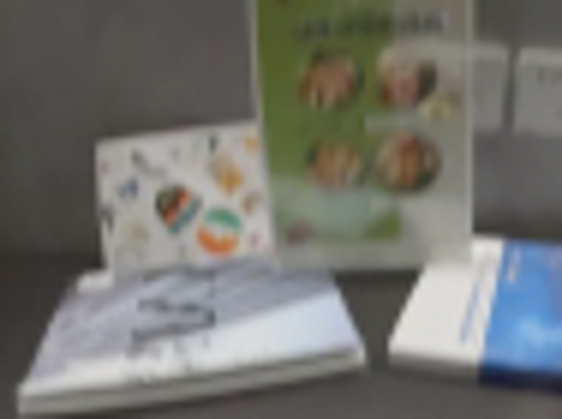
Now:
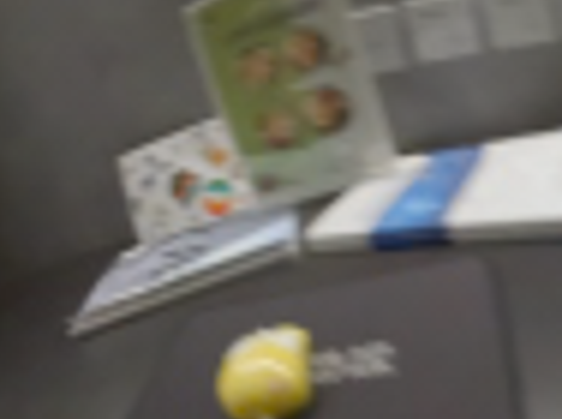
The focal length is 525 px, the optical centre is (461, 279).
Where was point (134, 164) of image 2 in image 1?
[117, 160]
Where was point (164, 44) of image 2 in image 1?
[192, 10]
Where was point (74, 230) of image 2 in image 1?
[16, 218]
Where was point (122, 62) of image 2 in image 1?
[128, 18]
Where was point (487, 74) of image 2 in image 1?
out of view
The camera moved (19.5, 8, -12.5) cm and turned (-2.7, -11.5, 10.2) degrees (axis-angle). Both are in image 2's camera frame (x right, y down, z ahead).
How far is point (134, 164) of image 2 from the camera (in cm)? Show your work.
Same point in image 1: (117, 160)
Lens distortion: too large to triangulate
Depth by eye ~ 67.8 cm
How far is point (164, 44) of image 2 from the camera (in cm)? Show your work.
Same point in image 1: (192, 10)
Lens distortion: too large to triangulate
Depth by eye ~ 63.6 cm
